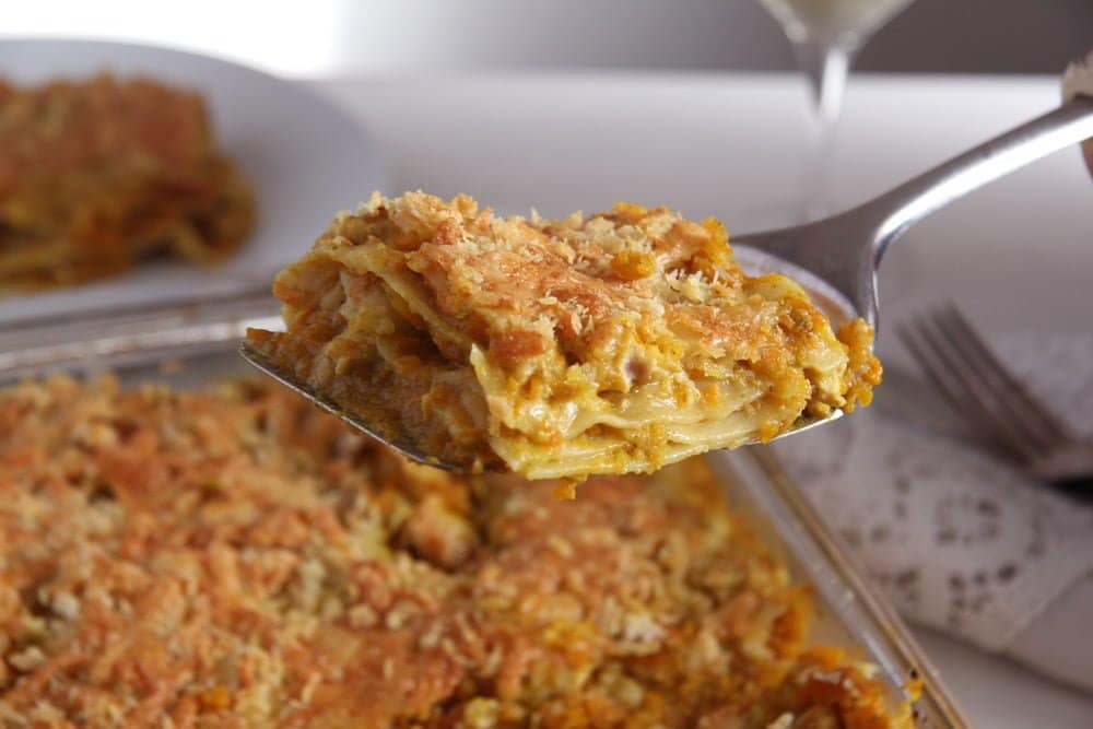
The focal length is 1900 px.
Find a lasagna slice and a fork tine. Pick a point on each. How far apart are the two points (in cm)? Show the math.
Lasagna slice: pixel (560, 337), depth ≈ 31.1 cm
Fork tine: pixel (986, 386), depth ≈ 42.6 cm
Difference in the image plane ≈ 9.7 cm
Depth difference = 42.6 - 31.1 = 11.5 cm
Distance = √(difference in the image plane² + depth difference²) = √(9.7² + 11.5²) = 15.0 cm
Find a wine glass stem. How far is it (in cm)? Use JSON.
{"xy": [825, 115], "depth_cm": 53.1}
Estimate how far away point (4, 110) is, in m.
0.526
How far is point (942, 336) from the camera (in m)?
0.435
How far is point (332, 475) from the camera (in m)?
0.400
